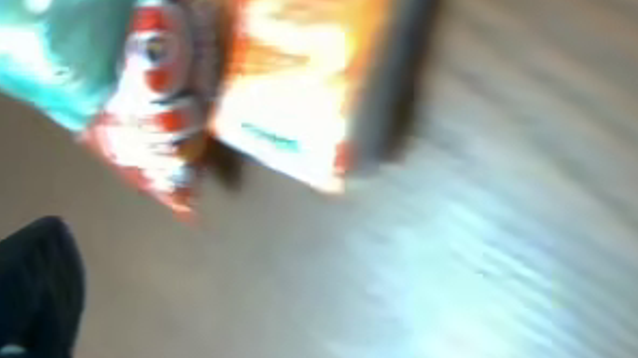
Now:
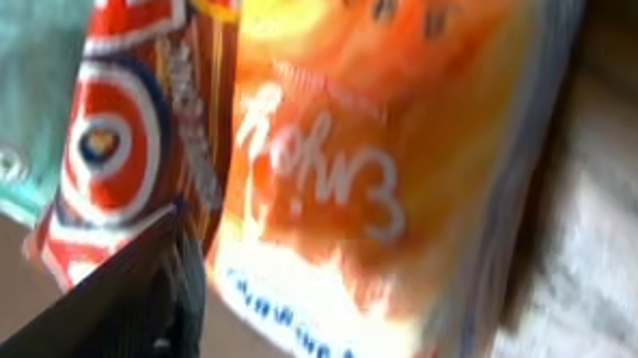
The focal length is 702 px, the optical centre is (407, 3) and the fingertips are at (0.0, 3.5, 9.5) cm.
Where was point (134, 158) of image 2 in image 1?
[173, 59]
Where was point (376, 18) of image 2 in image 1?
out of view
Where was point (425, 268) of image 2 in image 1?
[349, 91]
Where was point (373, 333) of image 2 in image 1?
[326, 121]
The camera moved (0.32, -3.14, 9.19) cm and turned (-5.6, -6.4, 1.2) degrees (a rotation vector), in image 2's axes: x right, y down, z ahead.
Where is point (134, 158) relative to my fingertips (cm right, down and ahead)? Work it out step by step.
Match in image 1: (173, 59)
Lens distortion: small
Corrected for the turn = (173, 59) rotated by (5.6, 6.4, -1.2) degrees = (258, -7)
Shift in y = -7 - 158 = -165 px
Pixels from centre = -7 - 3 = -10 px
Depth = (focal length * move down - pixels from centre * move ahead) / shift = (702 * (-3.14) - (-10) * 9.19) / (-165) = (-2204.28 - (-91.9)) / (-165) = -2112.38 / (-165) = 12.8 cm
Right of the camera = (x - centre x) * depth / focal length = (134 - 407) * 12.8 / 702 = -5.0 cm
Down from the camera = (y - centre y) * depth / focal length = (158 - 3) * 12.8 / 702 = 2.8 cm
Offset = (right, down, depth) - fingertips = (-5.0, 2.8, 12.8) - (0.0, 3.5, 9.5) = (-5.0, -0.7, 3.3) cm
Between the fingers? no
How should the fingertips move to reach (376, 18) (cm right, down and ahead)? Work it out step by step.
Match in image 1: out of view, so can't triangulate
Estimated depth ≈ 9.5 cm
Right of the camera = (x - centre x) * depth / focal length = (376 - 407) * 9.5 / 702 = -0.4 cm
Down from the camera = (y - centre y) * depth / focal length = (18 - 3) * 9.5 / 702 = 0.2 cm
Offset = (right, down, depth) - fingertips = (-0.4, 0.2, 9.5) - (0.0, 3.5, 9.5) = (-0.4, -3.3, 0.0) cm
Between the fingers? no
